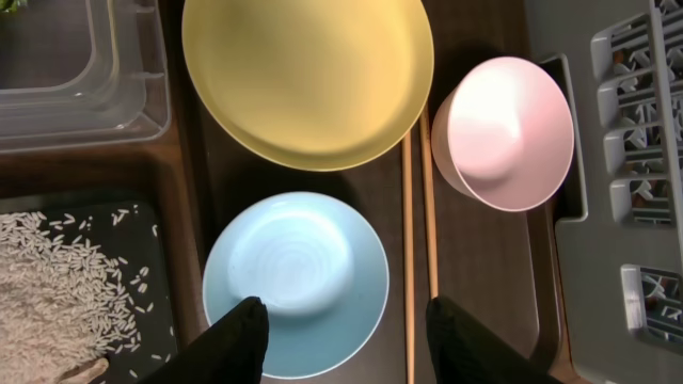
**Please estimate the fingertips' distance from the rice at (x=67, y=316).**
8.8in

